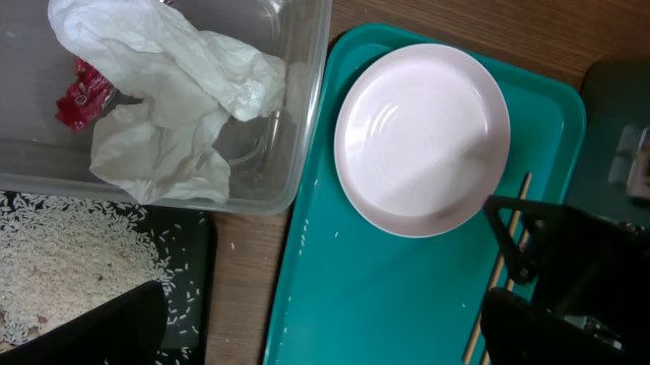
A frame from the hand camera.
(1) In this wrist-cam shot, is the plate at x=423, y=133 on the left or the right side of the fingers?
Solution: right
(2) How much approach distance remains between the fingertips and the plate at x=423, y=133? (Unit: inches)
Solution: 9.8in
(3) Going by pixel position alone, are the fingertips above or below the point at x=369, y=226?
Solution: below
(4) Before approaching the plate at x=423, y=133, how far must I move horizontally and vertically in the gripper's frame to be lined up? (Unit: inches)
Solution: 3.8in to the right, 1.1in down
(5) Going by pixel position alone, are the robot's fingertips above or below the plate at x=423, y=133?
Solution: below
